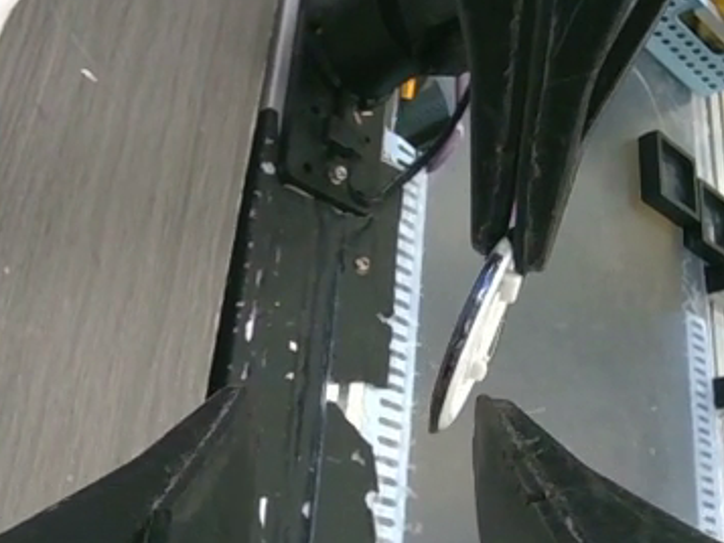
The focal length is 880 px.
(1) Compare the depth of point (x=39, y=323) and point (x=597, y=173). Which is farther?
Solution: point (x=597, y=173)
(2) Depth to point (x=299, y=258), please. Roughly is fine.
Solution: about 493 mm
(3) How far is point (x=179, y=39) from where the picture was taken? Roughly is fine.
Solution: about 478 mm
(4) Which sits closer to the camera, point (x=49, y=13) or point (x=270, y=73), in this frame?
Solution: point (x=49, y=13)
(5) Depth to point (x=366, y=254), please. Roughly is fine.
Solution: about 528 mm
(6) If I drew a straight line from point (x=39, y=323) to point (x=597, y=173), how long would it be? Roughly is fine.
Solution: about 513 mm
